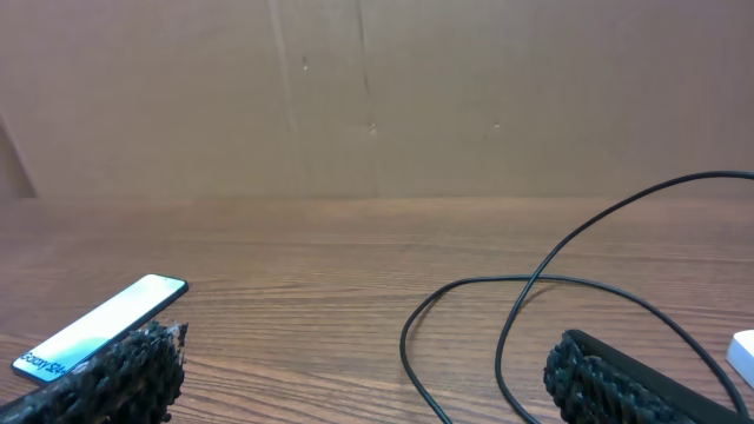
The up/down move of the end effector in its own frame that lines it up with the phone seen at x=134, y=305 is 0.21 m down.
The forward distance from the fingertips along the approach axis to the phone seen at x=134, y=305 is 0.27 m.
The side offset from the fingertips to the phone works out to 0.27 m to the left.
